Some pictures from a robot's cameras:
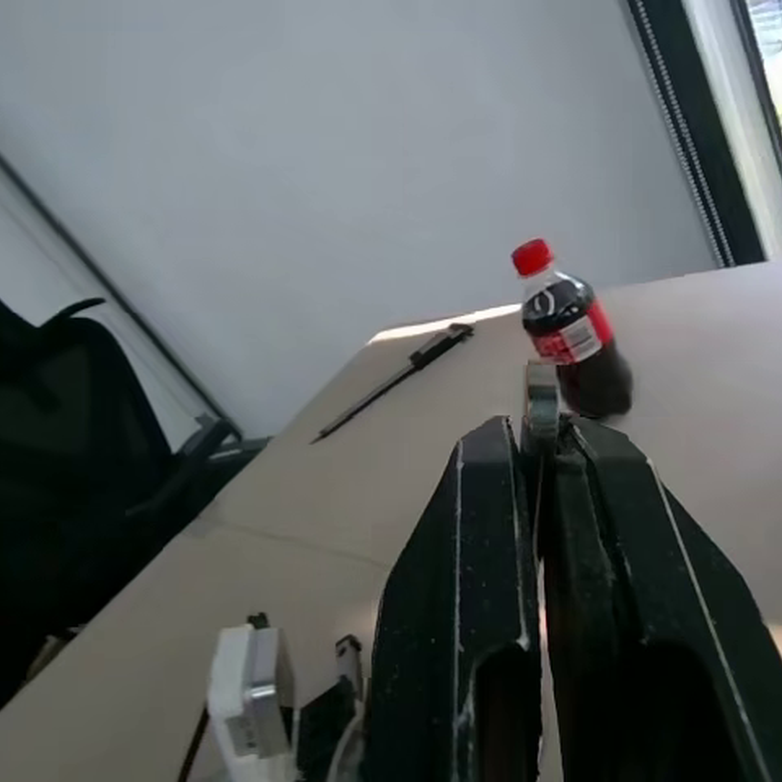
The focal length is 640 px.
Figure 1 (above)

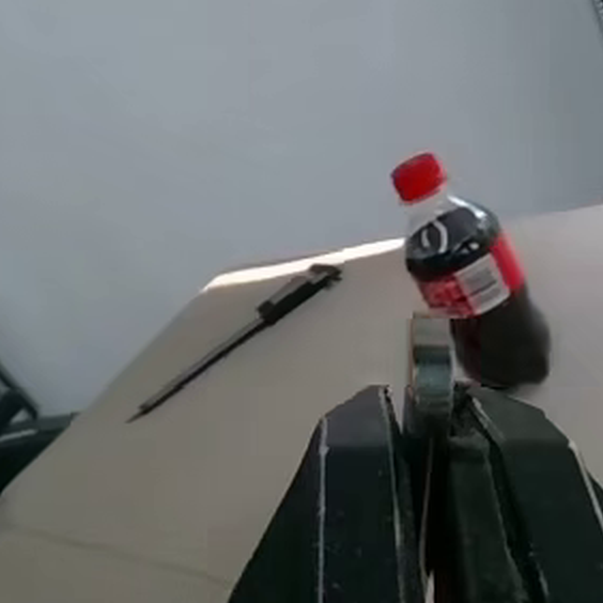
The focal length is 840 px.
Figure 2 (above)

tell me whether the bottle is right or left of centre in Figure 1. right
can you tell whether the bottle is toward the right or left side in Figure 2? right
